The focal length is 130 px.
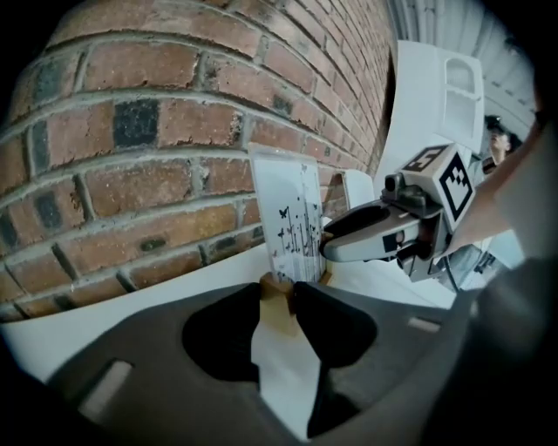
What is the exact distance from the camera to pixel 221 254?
0.206 metres

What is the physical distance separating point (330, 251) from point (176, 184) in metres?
0.175

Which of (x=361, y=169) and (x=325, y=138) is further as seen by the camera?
(x=361, y=169)

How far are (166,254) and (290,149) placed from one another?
0.245 meters

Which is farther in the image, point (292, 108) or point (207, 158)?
point (292, 108)

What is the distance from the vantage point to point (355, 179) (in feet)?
1.360

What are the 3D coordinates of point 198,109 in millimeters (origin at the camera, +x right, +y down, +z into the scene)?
(-79, -111, 96)

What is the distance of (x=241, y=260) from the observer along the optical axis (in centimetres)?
18.9

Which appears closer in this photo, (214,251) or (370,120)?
(214,251)

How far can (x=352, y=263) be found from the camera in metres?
0.219

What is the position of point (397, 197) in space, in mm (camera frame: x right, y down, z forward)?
(148, -29, 130)

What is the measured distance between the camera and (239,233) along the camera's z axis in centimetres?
21.5

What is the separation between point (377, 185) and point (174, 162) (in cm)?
89.8

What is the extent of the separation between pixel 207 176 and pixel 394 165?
2.904 feet

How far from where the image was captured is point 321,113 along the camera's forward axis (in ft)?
0.709

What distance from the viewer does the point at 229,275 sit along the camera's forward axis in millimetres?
161

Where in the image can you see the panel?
(292,221)

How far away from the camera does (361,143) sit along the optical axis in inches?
17.70
